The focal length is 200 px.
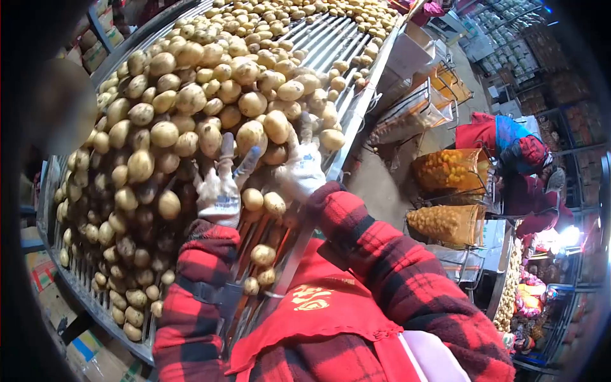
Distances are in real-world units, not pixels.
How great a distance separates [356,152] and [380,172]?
0.259m

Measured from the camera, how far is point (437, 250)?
1135 millimetres

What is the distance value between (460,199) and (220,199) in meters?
1.873

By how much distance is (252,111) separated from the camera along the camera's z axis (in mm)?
319

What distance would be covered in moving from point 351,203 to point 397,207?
142.0 centimetres

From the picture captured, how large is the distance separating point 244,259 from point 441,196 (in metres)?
1.763

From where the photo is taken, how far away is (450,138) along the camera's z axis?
2.207 meters

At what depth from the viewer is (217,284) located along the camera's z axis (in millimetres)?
279

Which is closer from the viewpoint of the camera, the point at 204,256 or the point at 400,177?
the point at 204,256

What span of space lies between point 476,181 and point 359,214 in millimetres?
1576

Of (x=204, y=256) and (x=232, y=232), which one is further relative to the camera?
(x=232, y=232)

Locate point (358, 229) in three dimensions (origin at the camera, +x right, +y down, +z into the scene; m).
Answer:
(0.071, 0.046, 0.325)

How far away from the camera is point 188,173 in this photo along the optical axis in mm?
287

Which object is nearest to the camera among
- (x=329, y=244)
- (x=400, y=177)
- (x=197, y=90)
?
(x=197, y=90)

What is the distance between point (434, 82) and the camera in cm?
192.2

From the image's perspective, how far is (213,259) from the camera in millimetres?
273

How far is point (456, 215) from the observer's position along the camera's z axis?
1139 mm

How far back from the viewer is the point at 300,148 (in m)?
0.361

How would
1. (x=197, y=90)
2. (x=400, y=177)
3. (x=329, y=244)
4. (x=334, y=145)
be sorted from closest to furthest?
(x=197, y=90) → (x=329, y=244) → (x=334, y=145) → (x=400, y=177)

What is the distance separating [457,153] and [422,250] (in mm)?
1465

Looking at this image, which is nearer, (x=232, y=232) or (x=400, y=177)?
(x=232, y=232)

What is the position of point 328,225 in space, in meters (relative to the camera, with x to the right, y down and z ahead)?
(0.021, 0.039, 0.335)

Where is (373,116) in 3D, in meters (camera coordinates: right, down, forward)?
(0.473, -0.716, 1.472)
